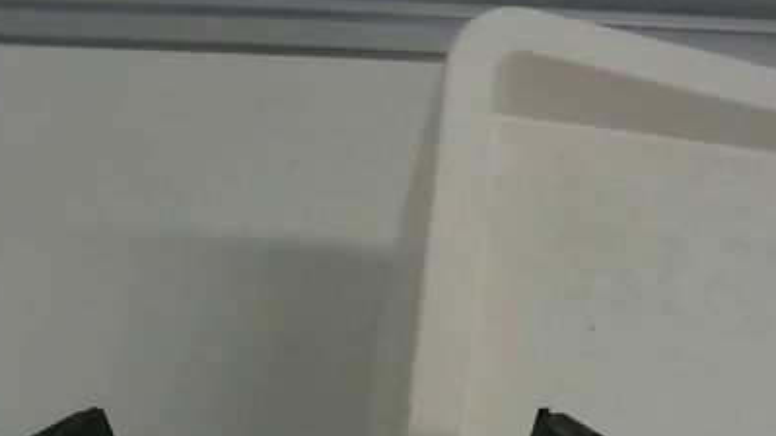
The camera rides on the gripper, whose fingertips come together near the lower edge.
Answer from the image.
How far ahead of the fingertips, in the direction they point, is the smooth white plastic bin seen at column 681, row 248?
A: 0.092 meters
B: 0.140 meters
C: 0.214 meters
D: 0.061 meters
A
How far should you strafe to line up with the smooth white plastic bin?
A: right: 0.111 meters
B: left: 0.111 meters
A
